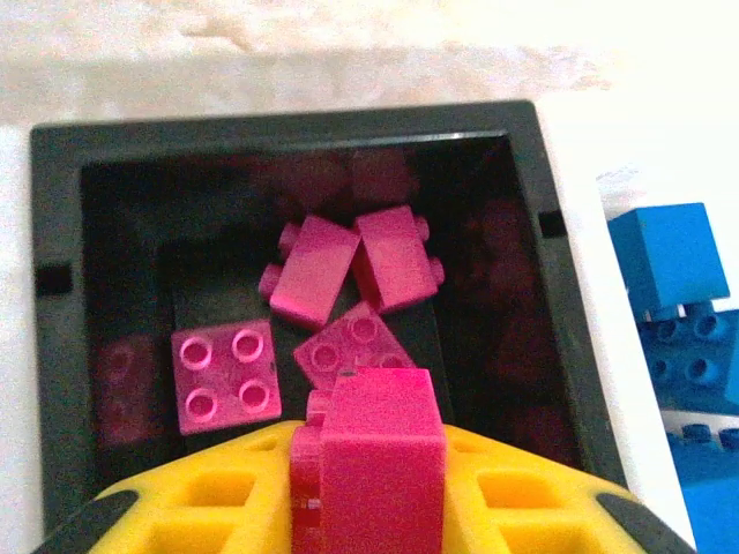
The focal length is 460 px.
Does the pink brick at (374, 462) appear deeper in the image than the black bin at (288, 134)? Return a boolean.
false
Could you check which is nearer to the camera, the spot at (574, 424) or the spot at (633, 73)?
the spot at (574, 424)
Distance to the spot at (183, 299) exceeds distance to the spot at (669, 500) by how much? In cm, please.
6.3 cm
